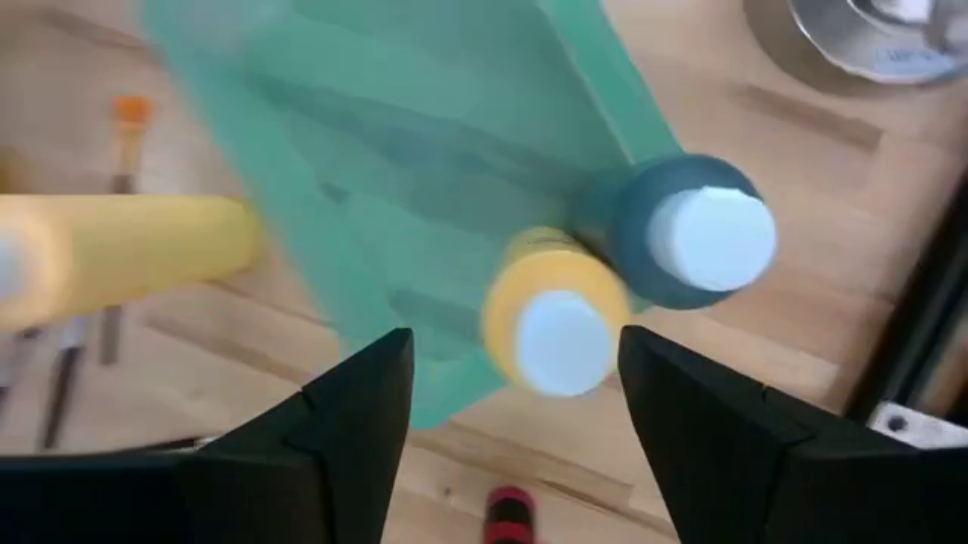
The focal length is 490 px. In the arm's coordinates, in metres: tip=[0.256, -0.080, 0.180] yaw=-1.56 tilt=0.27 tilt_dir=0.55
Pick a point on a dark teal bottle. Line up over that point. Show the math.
Dark teal bottle: pixel (688, 239)
Where the gripper would land: (533, 326)
Offset right in the picture ≈ 0.039 m
Offset up in the picture ≈ 0.025 m
Picture right, in the arm's axes = (cos(yaw), sin(yaw)) = (cos(-1.56), sin(-1.56)) = (0.011, -1.000)
Picture up, in the arm's axes = (-sin(yaw), cos(yaw)) = (1.000, 0.011)
Move = offset right × picture right + offset up × picture up = 0.039 × (0.011, -1.000) + 0.025 × (1.000, 0.011) = (0.025, -0.039) m
New position = tip + move = (0.256, -0.080) + (0.025, -0.039) = (0.281, -0.119) m
Distance to move = √(0.025² + (-0.039)²) = 0.046 m
Lined up already (within 0.02 m)? 0.046 ≥ 0.02, so no
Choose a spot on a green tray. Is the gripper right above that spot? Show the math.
Green tray: pixel (452, 166)
Where the gripper would land: (533, 326)
Offset right in the picture ≈ -0.055 m
Offset up in the picture ≈ 0.057 m
Picture right, in the arm's axes = (cos(yaw), sin(yaw)) = (cos(-1.56), sin(-1.56)) = (0.011, -1.000)
Picture up, in the arm's axes = (-sin(yaw), cos(yaw)) = (1.000, 0.011)
Move = offset right × picture right + offset up × picture up = -0.055 × (0.011, -1.000) + 0.057 × (1.000, 0.011) = (0.056, 0.056) m
New position = tip + move = (0.256, -0.080) + (0.056, 0.056) = (0.312, -0.024) m
Distance to move = √(0.056² + 0.056²) = 0.079 m
Lined up (within 0.02 m)? 0.079 ≥ 0.02, so no
